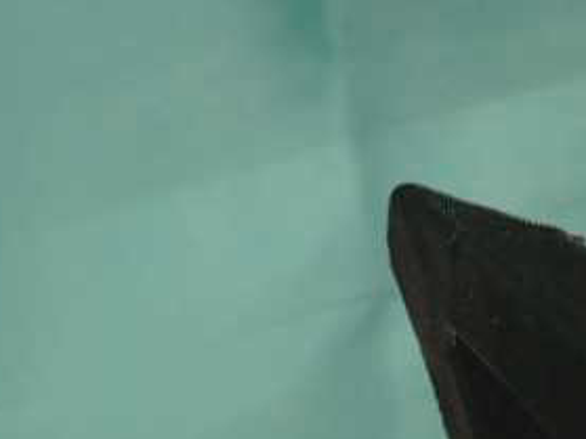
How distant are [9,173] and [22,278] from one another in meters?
0.04

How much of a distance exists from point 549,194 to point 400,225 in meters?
0.31

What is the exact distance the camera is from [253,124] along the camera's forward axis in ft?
1.41

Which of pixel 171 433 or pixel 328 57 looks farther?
pixel 171 433

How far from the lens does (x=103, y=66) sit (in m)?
0.41

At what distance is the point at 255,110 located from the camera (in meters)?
0.43

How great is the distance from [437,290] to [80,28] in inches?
10.56

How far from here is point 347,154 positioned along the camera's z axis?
1.458 ft

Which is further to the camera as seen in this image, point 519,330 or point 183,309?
point 183,309

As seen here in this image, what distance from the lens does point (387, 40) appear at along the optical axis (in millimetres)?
429

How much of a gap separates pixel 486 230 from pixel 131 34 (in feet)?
0.91

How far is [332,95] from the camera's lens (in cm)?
43.3

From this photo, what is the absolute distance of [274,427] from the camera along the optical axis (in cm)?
48.8

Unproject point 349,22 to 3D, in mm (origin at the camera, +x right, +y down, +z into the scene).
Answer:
(18, -62, 423)

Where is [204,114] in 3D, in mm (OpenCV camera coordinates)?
(-28, -33, 425)

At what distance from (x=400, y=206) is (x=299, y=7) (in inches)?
10.07

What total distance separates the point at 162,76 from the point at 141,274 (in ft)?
0.23

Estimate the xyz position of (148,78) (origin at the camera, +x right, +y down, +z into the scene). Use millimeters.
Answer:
(-45, -44, 414)

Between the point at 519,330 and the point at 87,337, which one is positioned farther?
the point at 87,337

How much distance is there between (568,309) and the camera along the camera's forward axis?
11.8 cm

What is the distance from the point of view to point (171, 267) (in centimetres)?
44.7

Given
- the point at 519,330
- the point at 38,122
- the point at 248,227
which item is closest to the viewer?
the point at 519,330

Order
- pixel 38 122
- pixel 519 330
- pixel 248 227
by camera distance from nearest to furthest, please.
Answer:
1. pixel 519 330
2. pixel 38 122
3. pixel 248 227
